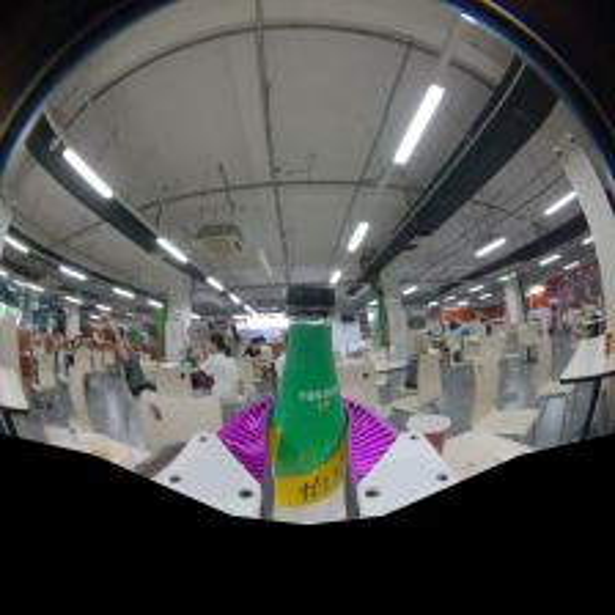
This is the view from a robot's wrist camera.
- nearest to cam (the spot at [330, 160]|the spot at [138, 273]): the spot at [330, 160]
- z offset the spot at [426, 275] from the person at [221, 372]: 4.9 m
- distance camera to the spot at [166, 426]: 0.7 m
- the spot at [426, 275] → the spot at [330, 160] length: 5.6 m
